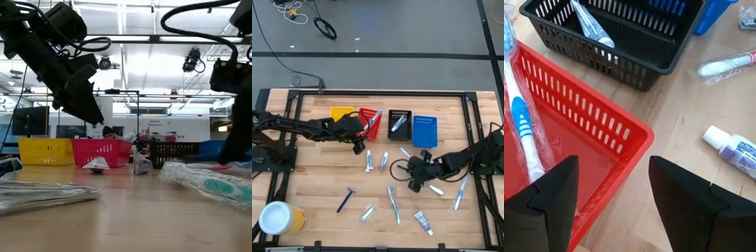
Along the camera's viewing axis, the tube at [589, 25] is 241 millimeters out.
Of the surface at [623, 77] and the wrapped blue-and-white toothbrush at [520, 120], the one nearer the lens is the wrapped blue-and-white toothbrush at [520, 120].
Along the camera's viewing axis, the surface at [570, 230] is 85 millimeters out.
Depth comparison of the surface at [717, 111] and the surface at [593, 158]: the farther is the surface at [717, 111].
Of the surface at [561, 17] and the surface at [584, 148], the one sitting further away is the surface at [561, 17].
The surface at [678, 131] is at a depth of 230 millimeters.
